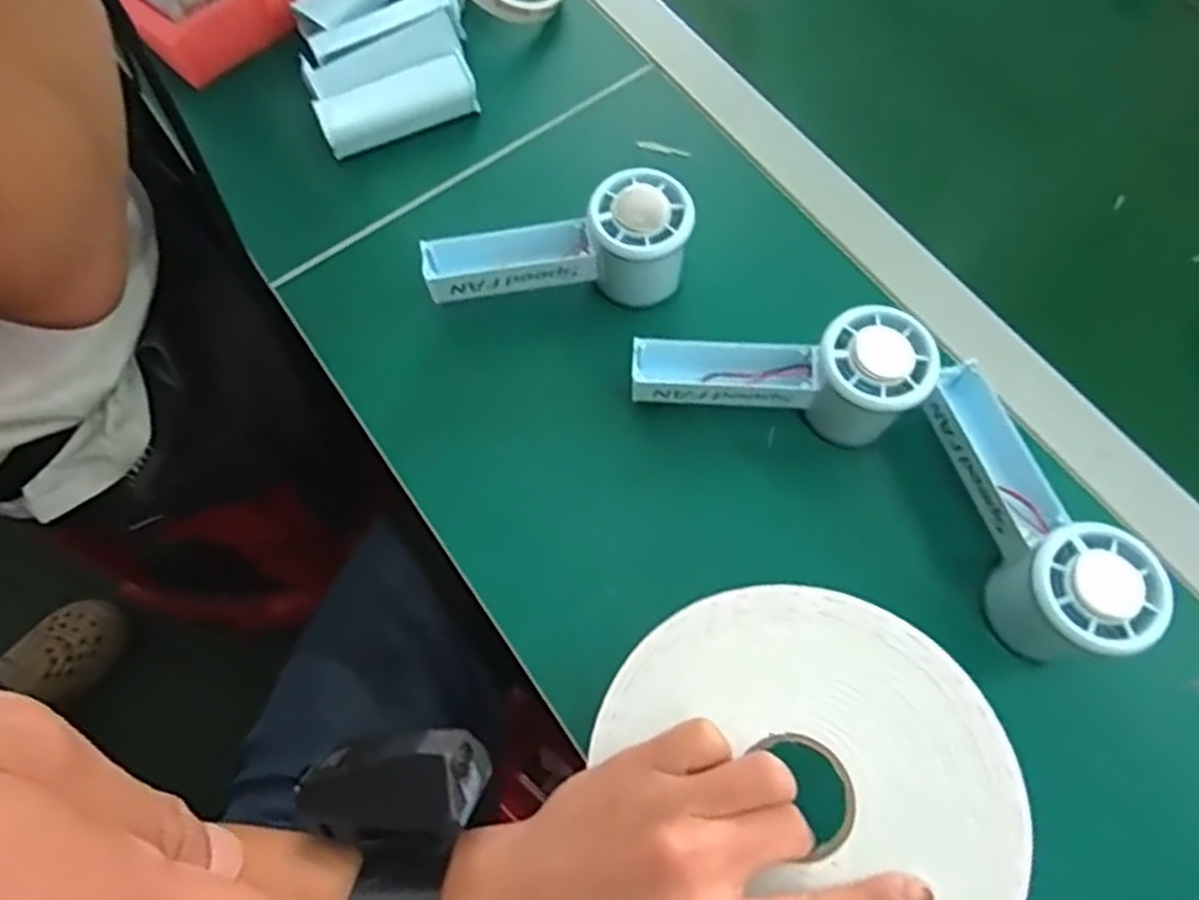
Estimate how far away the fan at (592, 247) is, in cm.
43.6
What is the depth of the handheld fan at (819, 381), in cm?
40.4
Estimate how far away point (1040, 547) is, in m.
0.344
